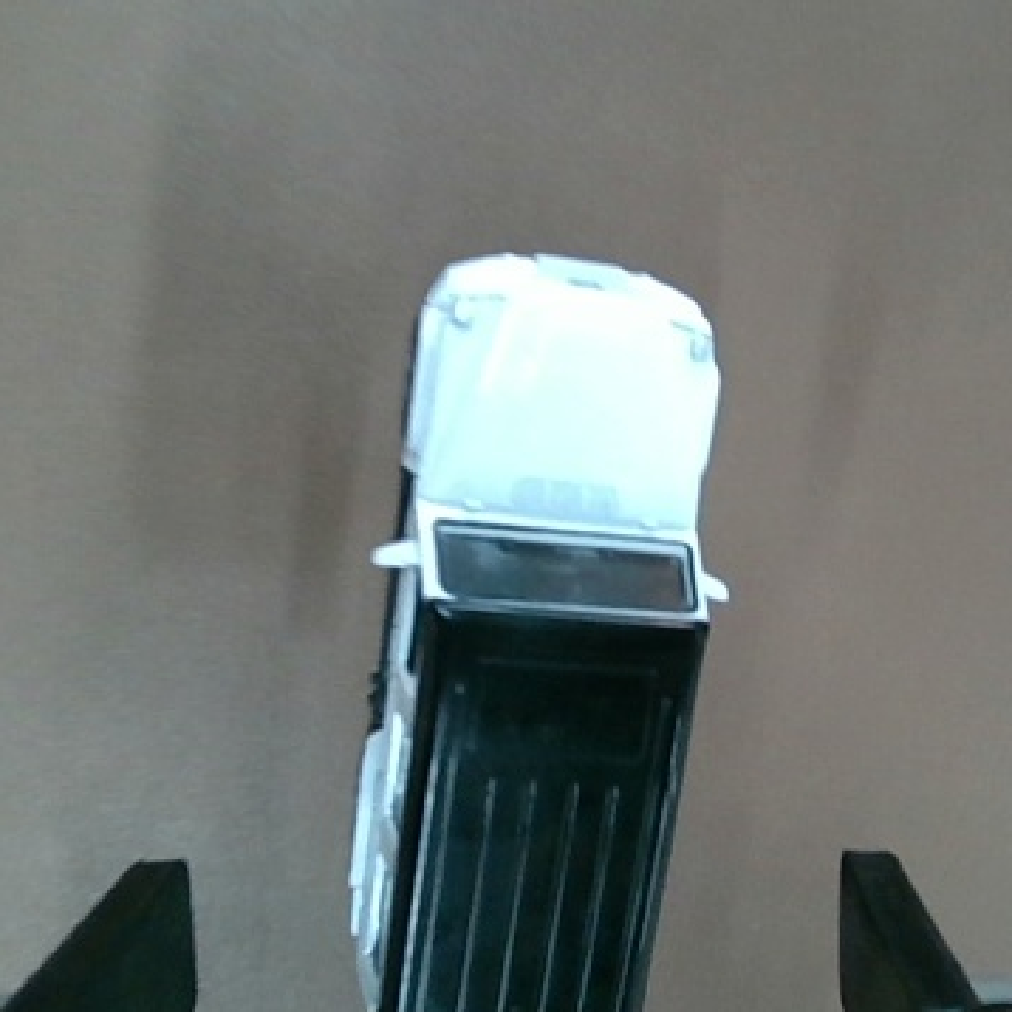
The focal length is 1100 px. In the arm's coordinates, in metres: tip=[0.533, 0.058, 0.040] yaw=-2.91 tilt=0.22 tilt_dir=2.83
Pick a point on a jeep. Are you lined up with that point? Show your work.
Jeep: at (538, 722)
Spot straight below the gripper: (522, 878)
Gap right in the image ≈ 0.003 m
Gap up in the image ≈ 0.025 m
Image right, in the arm's axes = (cos(yaw), sin(yaw)) = (cos(-2.91), sin(-2.91)) = (-0.973, -0.230)
Image up, in the arm's axes = (-sin(yaw), cos(yaw)) = (0.230, -0.973)
Move = gap right · image right + gap up · image up = 0.003 · (-0.973, -0.230) + 0.025 · (0.230, -0.973) = (0.003, -0.025) m
Target = tip + move = (0.533, 0.058) + (0.003, -0.025) = (0.536, 0.033) m
Length of the move = √(0.003² + (-0.025)²) = 0.025 m
Lined up (within 0.02 m)? 0.025 ≥ 0.02, so no
